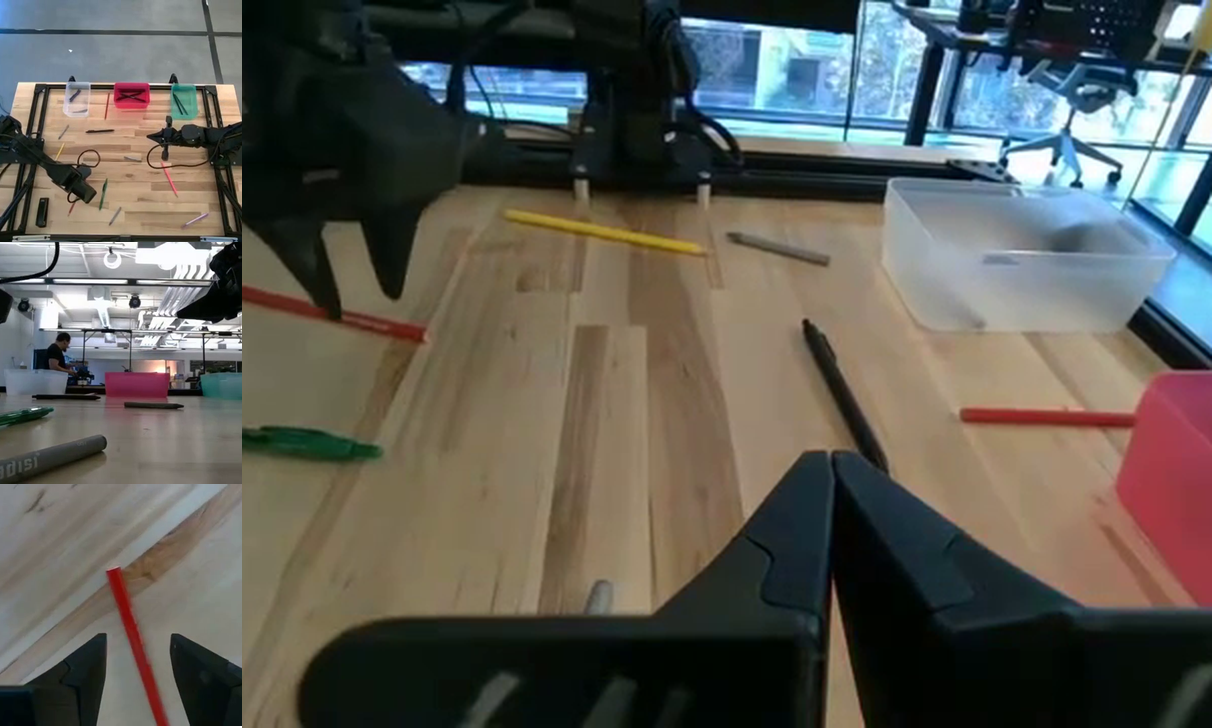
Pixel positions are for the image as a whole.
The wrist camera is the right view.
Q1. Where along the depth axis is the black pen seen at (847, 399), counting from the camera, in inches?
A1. approximately 14.6 in

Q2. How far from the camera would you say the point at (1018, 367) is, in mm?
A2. approximately 422 mm

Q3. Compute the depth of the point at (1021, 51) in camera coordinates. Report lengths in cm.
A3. approximately 200.0 cm

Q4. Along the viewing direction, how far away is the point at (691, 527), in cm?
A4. approximately 29.9 cm

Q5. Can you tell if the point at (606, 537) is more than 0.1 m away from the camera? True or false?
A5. true

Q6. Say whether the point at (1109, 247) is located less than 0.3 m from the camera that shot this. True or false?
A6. false

